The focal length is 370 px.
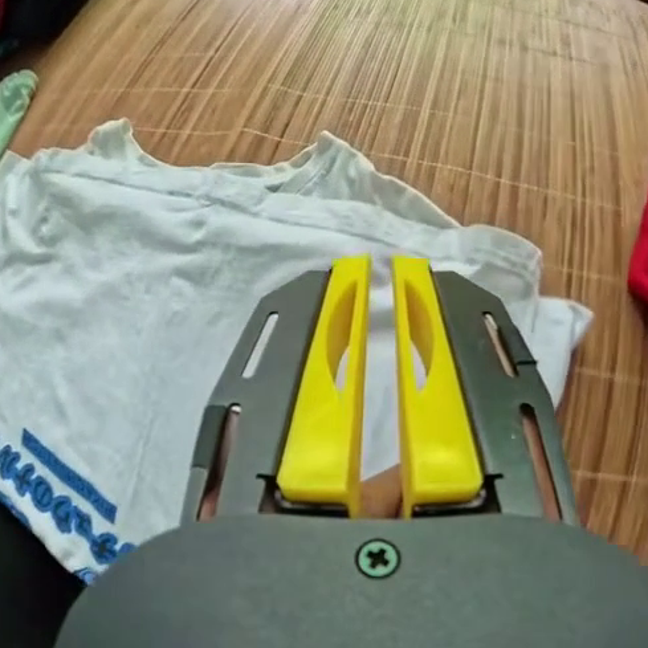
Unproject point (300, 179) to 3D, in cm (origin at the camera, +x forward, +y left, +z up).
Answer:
(35.3, 2.6, 14.3)

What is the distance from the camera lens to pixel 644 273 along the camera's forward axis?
0.820 feet

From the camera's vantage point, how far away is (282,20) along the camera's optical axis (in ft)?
1.421

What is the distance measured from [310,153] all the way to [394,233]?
13.4 cm

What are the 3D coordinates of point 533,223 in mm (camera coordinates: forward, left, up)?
(309, -200, 94)

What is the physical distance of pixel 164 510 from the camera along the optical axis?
317 mm

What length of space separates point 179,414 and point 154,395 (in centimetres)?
3.4

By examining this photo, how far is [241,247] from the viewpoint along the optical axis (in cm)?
34.6

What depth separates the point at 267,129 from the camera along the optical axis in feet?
1.279

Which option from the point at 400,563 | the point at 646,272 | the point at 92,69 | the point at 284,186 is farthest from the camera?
the point at 92,69

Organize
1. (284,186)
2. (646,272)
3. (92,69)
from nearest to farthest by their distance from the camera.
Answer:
(646,272)
(284,186)
(92,69)

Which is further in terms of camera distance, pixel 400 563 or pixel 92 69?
pixel 92 69

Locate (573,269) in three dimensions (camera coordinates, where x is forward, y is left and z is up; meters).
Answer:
(0.291, -0.231, 0.046)

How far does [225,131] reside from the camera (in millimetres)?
403

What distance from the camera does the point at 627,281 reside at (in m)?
0.274

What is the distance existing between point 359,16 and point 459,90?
206 millimetres

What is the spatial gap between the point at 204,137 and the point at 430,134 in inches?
10.60

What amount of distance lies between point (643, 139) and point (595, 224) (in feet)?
0.505

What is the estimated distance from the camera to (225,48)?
0.442 metres

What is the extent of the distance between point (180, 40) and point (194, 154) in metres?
0.271

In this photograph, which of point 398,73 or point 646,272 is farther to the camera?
point 398,73

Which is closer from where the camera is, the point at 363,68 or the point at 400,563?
the point at 400,563

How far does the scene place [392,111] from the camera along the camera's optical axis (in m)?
0.364
